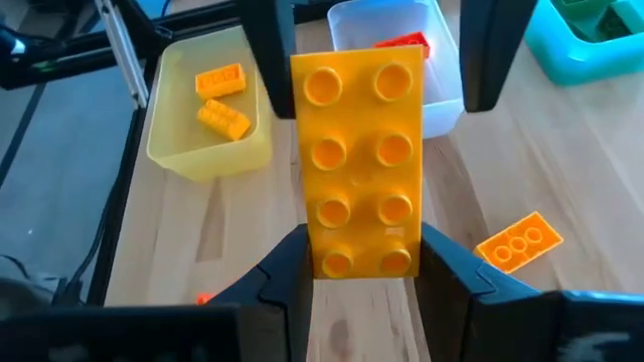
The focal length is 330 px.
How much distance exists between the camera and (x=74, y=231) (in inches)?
55.01

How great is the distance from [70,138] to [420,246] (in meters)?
2.126

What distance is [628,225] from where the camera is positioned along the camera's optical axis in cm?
29.1

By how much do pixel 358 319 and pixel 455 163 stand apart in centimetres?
18.9

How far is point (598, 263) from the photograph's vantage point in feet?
0.922

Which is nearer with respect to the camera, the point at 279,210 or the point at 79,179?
the point at 279,210

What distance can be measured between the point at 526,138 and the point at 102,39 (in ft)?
2.160

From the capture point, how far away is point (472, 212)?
12.64 inches

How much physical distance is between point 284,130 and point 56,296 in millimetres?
289

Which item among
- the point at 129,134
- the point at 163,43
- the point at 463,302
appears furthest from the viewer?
the point at 163,43

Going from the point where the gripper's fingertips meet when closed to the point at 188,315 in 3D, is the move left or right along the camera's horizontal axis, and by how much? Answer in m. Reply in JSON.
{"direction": "left", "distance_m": 0.026}

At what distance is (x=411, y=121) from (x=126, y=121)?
1.660 feet

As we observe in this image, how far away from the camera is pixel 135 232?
0.378 metres

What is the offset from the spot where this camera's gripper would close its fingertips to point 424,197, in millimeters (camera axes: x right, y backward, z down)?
(89, -228, -3)

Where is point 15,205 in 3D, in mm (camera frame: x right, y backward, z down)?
(-1486, -1535, 111)

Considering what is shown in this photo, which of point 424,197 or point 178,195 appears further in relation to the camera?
point 178,195

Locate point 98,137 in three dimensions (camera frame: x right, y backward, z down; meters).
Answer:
(-1.180, -1.658, -0.232)

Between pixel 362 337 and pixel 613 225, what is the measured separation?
0.249 metres

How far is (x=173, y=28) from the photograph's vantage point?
1.743ft

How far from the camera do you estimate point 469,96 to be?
0.090m

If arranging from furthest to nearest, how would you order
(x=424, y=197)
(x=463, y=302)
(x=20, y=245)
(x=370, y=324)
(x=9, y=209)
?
(x=9, y=209) → (x=20, y=245) → (x=424, y=197) → (x=370, y=324) → (x=463, y=302)

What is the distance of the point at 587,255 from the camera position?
0.936 ft

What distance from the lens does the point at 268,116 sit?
0.407 m

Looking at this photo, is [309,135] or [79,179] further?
[79,179]

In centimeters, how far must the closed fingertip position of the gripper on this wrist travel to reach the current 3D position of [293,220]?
24.7

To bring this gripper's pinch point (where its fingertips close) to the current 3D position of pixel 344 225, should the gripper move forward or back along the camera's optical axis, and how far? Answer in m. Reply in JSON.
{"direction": "back", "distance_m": 0.020}

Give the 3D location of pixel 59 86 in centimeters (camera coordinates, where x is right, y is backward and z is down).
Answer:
(-160.9, -193.4, -57.3)
